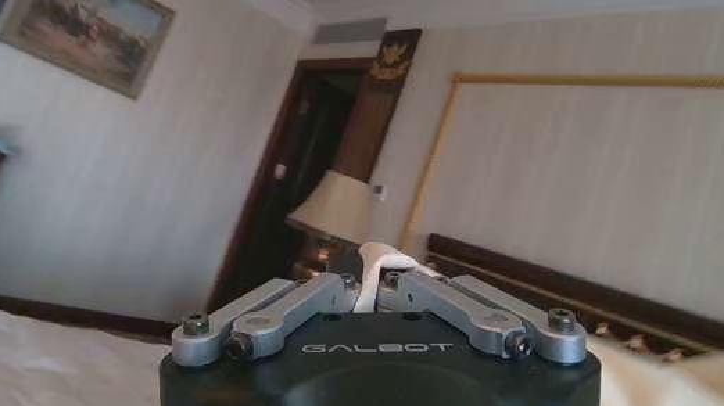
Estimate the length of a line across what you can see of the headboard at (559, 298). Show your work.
Physical span ~ 108.3 cm
Opposite edges: (428, 257), (718, 348)
Span in the image = sqrt((718 - 428)**2 + (348 - 257)**2) = 304 px
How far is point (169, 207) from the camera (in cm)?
358.6
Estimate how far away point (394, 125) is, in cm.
299.7
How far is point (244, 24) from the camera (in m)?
3.780
